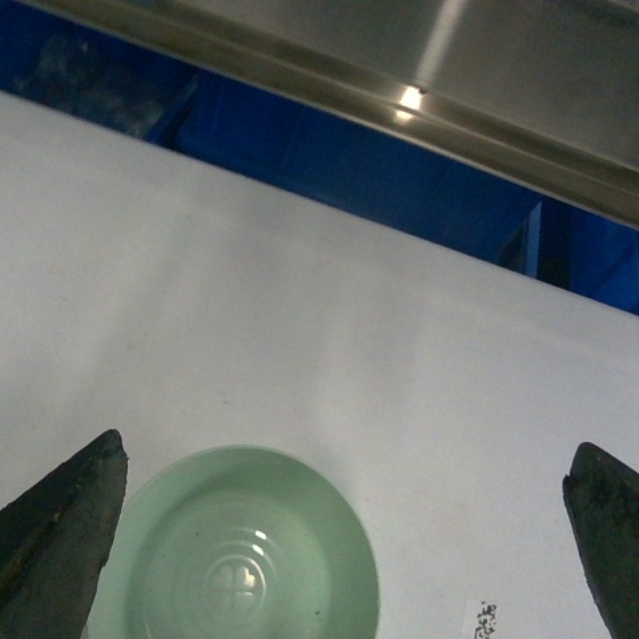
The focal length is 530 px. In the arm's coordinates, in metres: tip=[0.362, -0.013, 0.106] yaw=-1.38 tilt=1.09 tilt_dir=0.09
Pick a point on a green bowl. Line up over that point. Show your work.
Green bowl: pixel (238, 545)
Spot straight below the gripper: (246, 573)
Gap right in the image ~ -0.006 m
Gap up in the image ~ 0.012 m
Image right, in the arm's axes = (cos(yaw), sin(yaw)) = (cos(-1.38), sin(-1.38)) = (0.190, -0.982)
Image up, in the arm's axes = (-sin(yaw), cos(yaw)) = (0.982, 0.190)
Move = gap right * image right + gap up * image up = -0.006 * (0.190, -0.982) + 0.012 * (0.982, 0.190) = (0.011, 0.008) m
Target = tip + move = (0.362, -0.013) + (0.011, 0.008) = (0.373, -0.005) m
Distance to move = sqrt(0.011**2 + 0.008**2) = 0.014 m
Lined up before moving (within 0.02 m)? 0.014 < 0.02, so yes
